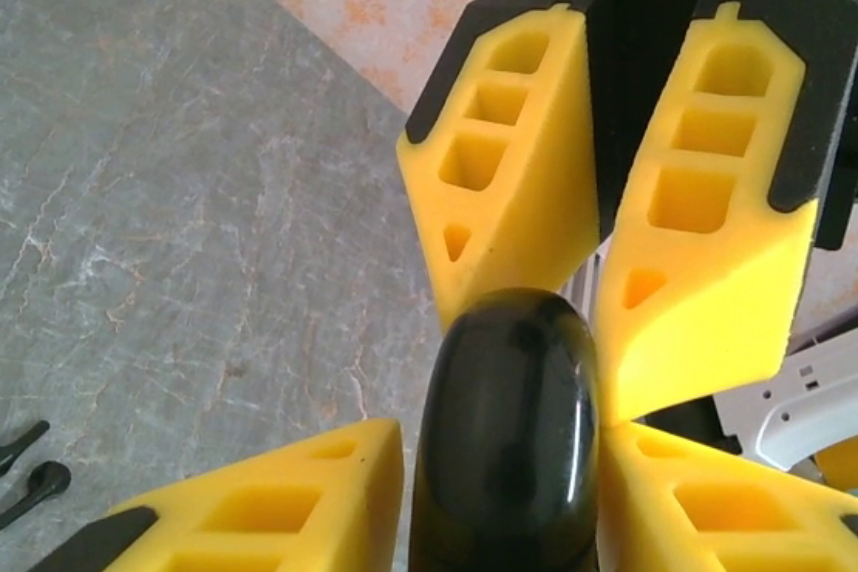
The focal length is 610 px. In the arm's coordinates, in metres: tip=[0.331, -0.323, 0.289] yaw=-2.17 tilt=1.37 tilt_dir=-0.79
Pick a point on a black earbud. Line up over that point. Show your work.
Black earbud: at (50, 478)
Going straight down, the gripper lands at: (494, 446)
Offset right in the picture ~ -0.034 m
Offset up in the picture ~ 0.076 m (as if seen from straight overhead; perspective puts the point's pixel below the landing spot)
Picture right, in the arm's axes = (cos(yaw), sin(yaw)) = (cos(-2.17), sin(-2.17)) = (-0.564, -0.826)
Picture up, in the arm's axes = (-sin(yaw), cos(yaw)) = (0.826, -0.564)
Move = offset right * picture right + offset up * picture up = -0.034 * (-0.564, -0.826) + 0.076 * (0.826, -0.564) = (0.082, -0.015) m
New position = tip + move = (0.331, -0.323) + (0.082, -0.015) = (0.413, -0.338) m
Length of the move = sqrt(0.082**2 + (-0.015)**2) = 0.083 m
Lined up before the move (within 0.02 m)? 0.083 >= 0.02, so no
